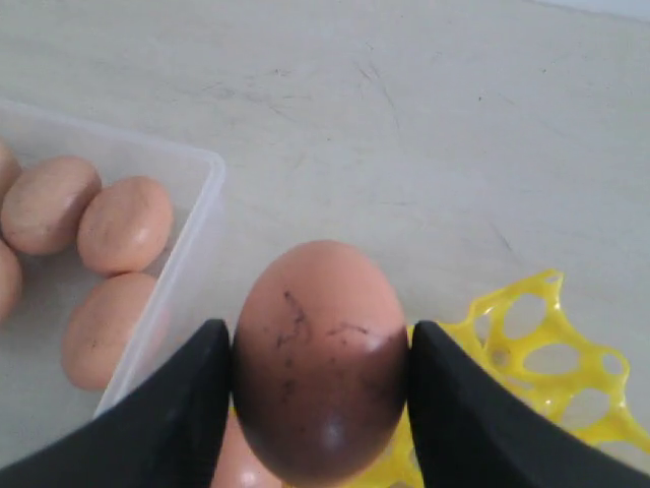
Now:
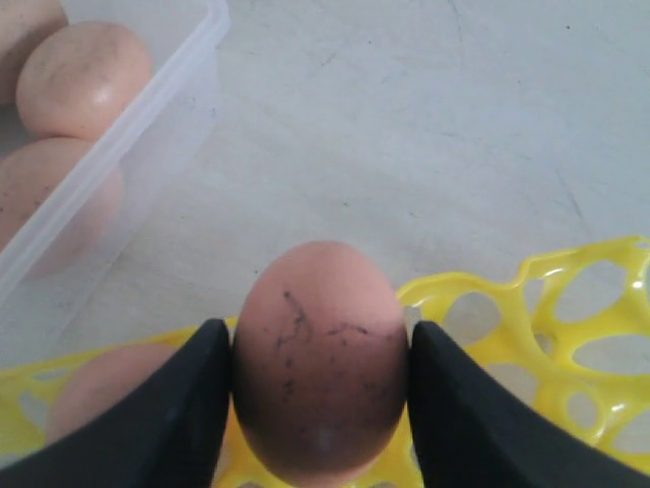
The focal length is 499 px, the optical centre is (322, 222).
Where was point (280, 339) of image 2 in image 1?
moved
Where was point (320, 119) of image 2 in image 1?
[302, 210]
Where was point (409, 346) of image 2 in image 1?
on the gripper
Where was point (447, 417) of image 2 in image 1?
on the gripper
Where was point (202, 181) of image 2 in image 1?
[223, 279]
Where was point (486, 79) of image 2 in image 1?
[424, 153]
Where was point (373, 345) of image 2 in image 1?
moved
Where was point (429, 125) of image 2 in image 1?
[386, 199]
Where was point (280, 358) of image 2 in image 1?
moved
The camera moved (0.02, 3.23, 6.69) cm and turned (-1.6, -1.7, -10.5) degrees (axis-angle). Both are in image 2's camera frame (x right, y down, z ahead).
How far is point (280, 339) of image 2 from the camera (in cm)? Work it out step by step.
Same point in image 1: it moved, so can't triangulate
Estimated depth ≈ 10.2 cm
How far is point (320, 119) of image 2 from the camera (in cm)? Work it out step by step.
Same point in image 1: (302, 210)
Lens distortion: small
Corrected for the turn = (302, 210) rotated by (1.6, 1.7, 10.5) degrees = (321, 194)
Shift in y = 194 - 119 = 75 px
Pixels from centre = 194 - 222 = -28 px
Depth = (focal length · move down - pixels from centre · move ahead) / shift = (499 · 3.23 - (-28) · 6.69) / 75 = (1611.77 - (-187.32)) / 75 = 1799.09 / 75 = 24.0 cm
